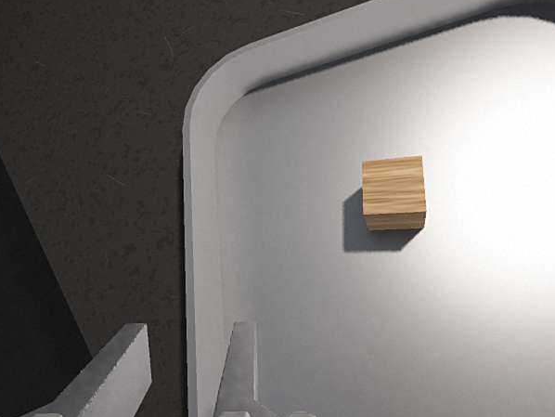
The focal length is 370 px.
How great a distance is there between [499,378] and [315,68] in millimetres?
218

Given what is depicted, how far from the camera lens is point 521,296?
0.617 ft

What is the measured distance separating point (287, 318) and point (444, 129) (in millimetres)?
146

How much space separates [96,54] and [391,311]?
351mm

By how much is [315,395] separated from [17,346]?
157.3 cm

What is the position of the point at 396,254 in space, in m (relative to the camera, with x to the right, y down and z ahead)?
(0.067, 0.026, 0.213)

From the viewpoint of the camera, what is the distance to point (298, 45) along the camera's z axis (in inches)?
9.91

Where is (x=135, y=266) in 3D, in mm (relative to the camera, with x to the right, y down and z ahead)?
(-103, 42, 270)

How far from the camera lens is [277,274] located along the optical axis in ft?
0.757

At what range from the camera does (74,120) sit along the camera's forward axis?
1.121ft

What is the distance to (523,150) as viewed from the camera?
0.210 meters

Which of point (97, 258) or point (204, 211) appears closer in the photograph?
point (204, 211)

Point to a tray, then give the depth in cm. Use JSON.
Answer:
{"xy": [387, 295], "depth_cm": 20.7}

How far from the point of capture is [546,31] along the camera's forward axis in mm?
228

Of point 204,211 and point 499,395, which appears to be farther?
point 204,211

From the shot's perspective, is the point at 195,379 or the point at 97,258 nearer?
the point at 195,379

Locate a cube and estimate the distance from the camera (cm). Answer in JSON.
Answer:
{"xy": [393, 193], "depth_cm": 19.3}

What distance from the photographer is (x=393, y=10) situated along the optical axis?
23.4 cm

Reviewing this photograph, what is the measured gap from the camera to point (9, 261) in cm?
151.3
